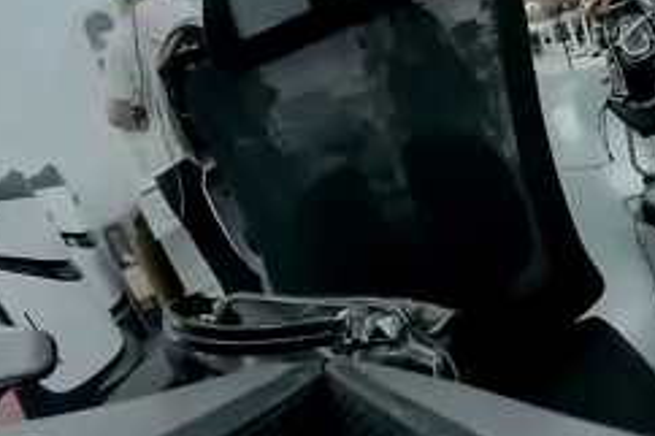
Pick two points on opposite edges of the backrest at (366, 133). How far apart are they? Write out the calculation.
Real span ≈ 45.7 cm
Endpoints: (222, 174), (535, 87)
Span in pixels = sqrt((535 - 222)^2 + (174 - 87)^2) = 325 px
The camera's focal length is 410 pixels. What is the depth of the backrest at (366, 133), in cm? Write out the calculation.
Depth = focal length * real span / span in pixels = 410 * 45.7 / 325 = 57.7 cm
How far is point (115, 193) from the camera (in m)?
2.29
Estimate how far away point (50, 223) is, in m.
1.48
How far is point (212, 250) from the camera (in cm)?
133.2
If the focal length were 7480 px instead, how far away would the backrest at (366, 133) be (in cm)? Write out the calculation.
Depth = focal length * real span / span in pixels = 7480 * 45.7 / 325 = 1051.8 cm
